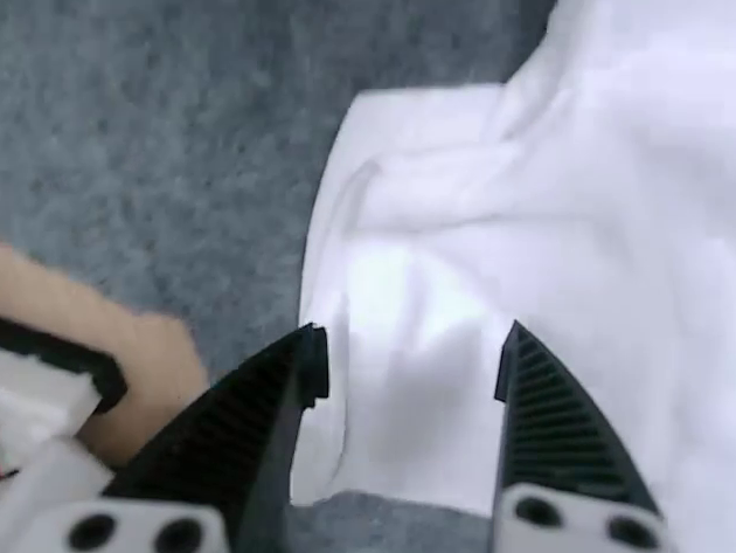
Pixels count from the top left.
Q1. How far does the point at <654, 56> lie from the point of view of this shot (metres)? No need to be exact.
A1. 0.10 metres

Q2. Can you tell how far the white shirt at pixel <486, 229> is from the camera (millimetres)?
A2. 123 millimetres

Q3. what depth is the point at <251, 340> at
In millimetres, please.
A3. 151 millimetres

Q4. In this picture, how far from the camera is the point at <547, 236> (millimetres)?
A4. 122 millimetres

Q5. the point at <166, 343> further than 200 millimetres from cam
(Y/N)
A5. N

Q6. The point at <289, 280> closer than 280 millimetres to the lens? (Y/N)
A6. Y

